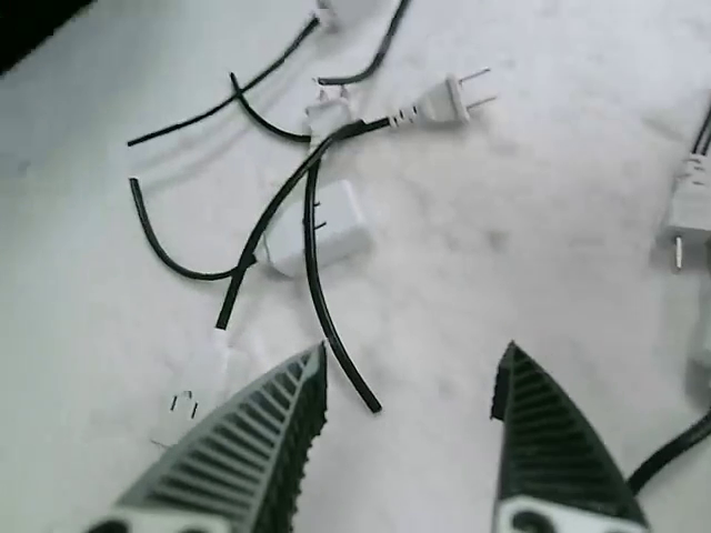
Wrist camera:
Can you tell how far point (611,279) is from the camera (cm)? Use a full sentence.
Point (611,279) appears at a camera distance of 17.9 cm.

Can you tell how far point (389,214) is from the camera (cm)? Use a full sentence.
Point (389,214) appears at a camera distance of 21.3 cm.

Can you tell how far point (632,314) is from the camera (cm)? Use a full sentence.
Point (632,314) appears at a camera distance of 17.5 cm.

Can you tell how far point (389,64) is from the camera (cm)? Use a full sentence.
Point (389,64) appears at a camera distance of 22.7 cm.

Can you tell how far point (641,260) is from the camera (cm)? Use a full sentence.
Point (641,260) appears at a camera distance of 17.7 cm.

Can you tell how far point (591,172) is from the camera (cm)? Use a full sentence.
Point (591,172) appears at a camera distance of 18.9 cm.

